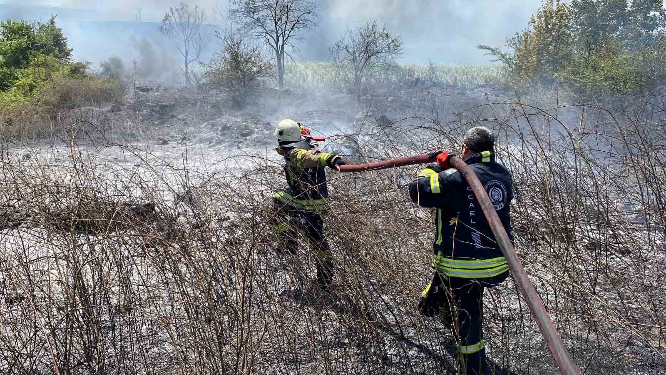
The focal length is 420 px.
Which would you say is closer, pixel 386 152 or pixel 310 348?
pixel 310 348

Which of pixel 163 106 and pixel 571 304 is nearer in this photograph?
pixel 571 304

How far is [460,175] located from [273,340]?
1641mm

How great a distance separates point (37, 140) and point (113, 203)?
11381 millimetres

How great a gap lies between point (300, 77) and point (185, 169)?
20421 mm

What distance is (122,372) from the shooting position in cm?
282

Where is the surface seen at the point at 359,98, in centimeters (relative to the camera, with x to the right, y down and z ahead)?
(118, -393, 1864)

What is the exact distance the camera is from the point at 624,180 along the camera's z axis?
17.5 ft

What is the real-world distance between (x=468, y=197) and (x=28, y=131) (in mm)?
12970

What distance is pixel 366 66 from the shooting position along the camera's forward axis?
2178 centimetres

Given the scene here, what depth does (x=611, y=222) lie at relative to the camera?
4.04 metres

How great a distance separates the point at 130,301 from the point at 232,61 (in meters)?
15.5

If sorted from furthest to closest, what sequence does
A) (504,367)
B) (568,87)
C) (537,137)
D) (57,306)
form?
(568,87)
(537,137)
(504,367)
(57,306)

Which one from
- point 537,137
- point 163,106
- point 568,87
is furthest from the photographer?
point 163,106

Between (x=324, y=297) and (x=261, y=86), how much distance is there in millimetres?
15814

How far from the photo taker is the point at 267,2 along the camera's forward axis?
784 inches

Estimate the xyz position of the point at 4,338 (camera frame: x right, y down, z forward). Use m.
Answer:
(-1.60, 0.73, 2.07)

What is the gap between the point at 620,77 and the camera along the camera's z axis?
11.9 m

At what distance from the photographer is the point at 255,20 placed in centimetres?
2019

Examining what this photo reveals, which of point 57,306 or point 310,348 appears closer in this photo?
point 57,306

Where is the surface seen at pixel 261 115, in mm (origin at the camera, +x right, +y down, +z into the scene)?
(-2774, -2807, 16453)

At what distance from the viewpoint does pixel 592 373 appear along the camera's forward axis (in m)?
2.80

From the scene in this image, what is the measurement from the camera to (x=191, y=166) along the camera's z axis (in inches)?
398
